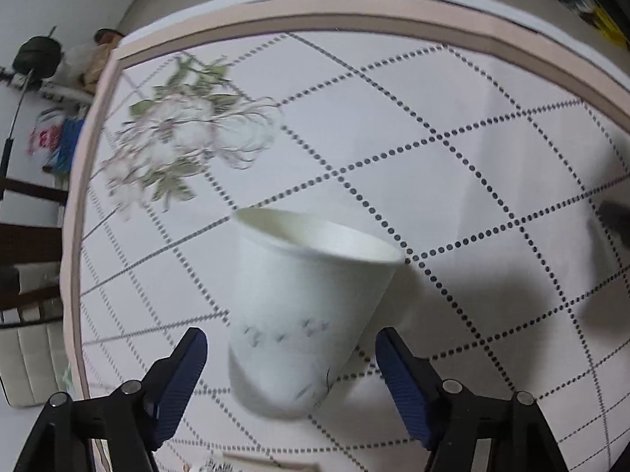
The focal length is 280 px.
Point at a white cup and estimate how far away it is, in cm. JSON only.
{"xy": [311, 281], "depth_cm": 8.9}
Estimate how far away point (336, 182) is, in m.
0.153
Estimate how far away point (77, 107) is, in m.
1.203
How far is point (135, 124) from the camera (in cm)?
21.5
